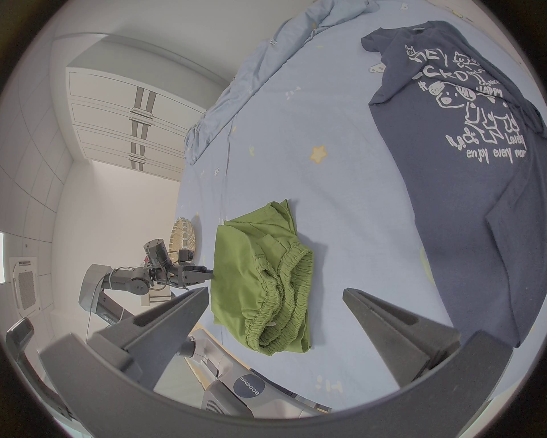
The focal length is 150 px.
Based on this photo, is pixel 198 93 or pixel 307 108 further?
pixel 198 93

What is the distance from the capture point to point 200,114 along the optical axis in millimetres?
1078

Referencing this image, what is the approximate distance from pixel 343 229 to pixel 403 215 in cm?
8.0

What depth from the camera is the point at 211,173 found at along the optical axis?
61.6 cm

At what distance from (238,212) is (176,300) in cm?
33.6

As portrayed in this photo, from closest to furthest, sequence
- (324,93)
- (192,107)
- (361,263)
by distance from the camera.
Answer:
(361,263) → (324,93) → (192,107)

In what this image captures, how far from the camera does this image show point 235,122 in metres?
0.552

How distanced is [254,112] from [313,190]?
408 mm

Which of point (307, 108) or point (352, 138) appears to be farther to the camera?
point (307, 108)

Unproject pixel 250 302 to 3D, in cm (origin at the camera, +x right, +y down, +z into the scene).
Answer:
(-4.2, 15.3, 24.4)

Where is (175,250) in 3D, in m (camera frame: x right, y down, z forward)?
(-0.513, 0.166, 0.674)

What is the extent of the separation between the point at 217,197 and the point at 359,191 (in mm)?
458

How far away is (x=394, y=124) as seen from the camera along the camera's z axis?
152mm

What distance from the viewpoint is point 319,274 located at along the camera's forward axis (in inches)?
8.12

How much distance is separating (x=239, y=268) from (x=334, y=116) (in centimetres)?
34.0

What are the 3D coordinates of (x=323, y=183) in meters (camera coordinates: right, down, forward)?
(0.081, -0.056, 0.228)

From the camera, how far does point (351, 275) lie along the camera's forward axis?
0.173 metres

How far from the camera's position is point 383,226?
0.157 metres

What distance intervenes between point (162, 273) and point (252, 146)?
1.360ft

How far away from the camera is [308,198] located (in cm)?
24.5

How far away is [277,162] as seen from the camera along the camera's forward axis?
314 mm

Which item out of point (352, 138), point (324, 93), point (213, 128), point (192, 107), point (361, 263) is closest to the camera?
point (361, 263)

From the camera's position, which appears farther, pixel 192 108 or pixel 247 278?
pixel 192 108
